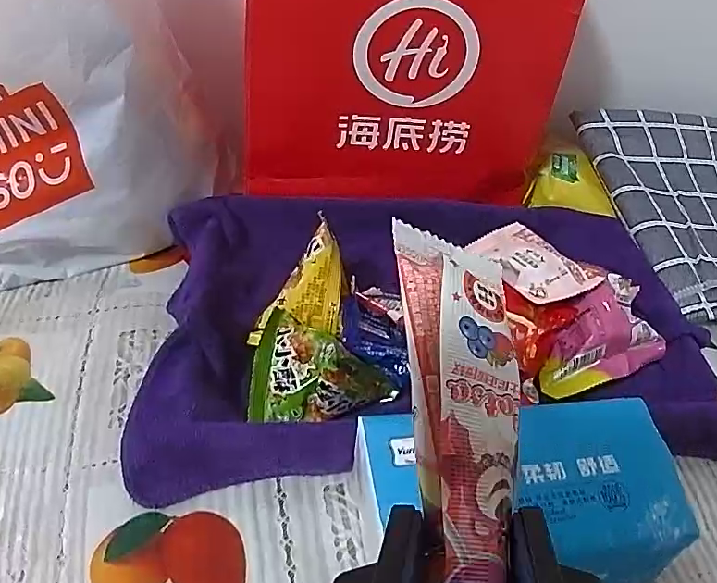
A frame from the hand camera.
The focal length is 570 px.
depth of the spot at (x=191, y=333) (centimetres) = 30
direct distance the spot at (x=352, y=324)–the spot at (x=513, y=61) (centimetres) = 22
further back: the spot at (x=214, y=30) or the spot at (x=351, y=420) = spot at (x=214, y=30)
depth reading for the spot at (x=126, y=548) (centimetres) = 25
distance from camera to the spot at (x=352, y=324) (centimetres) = 32
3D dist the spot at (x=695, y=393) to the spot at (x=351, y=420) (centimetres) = 22
